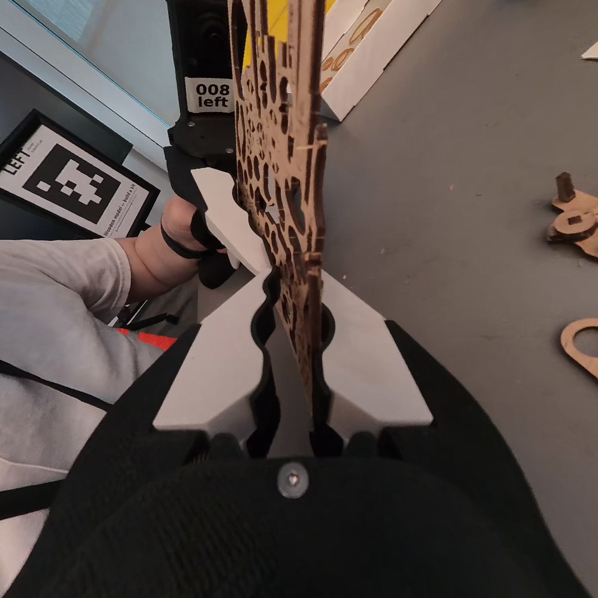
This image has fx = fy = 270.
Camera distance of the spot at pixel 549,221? ~0.112 m
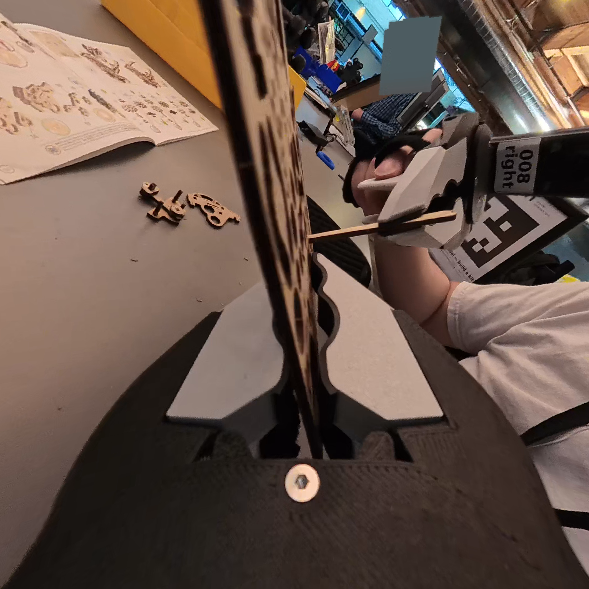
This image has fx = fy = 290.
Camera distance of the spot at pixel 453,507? ~0.047 m
